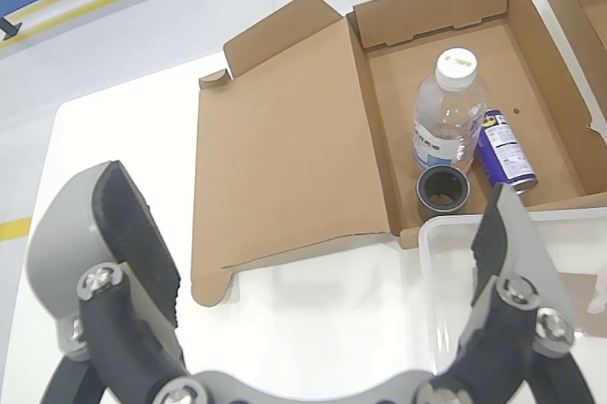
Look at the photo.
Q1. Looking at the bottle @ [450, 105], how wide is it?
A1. approximately 0.058 m

